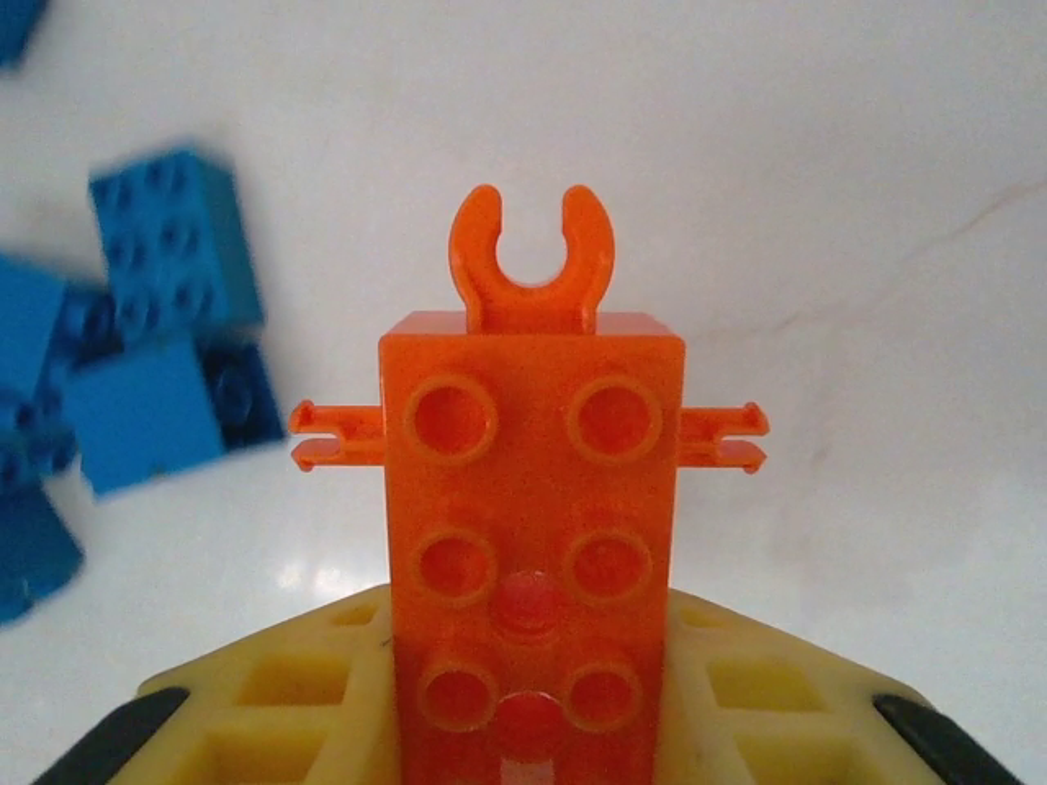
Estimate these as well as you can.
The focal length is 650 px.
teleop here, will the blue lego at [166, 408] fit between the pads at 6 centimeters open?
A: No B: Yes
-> B
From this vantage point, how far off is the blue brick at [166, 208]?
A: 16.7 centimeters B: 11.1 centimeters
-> A
